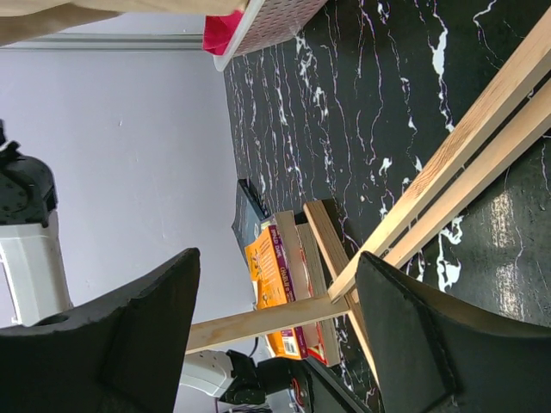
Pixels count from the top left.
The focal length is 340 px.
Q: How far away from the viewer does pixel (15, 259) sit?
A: 15 in
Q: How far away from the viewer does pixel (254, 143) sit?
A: 28 in
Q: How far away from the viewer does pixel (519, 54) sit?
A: 6 in
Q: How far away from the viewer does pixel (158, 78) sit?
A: 34 in
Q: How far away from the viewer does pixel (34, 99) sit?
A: 31 in
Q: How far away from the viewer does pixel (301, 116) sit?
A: 18 in
